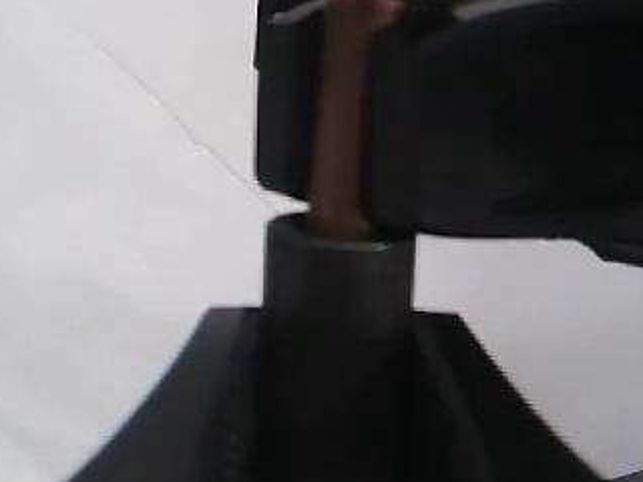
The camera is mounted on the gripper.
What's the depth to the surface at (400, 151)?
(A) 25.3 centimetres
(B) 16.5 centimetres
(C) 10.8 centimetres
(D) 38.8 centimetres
C
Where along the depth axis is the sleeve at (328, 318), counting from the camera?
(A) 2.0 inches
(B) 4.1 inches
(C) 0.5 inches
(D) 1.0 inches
B
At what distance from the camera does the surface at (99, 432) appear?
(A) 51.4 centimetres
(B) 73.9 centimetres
A
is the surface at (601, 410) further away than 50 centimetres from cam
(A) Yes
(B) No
A
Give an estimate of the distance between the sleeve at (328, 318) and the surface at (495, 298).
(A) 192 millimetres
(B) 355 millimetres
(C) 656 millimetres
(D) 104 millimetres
C
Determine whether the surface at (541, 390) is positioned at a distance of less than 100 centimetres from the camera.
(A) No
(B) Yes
B
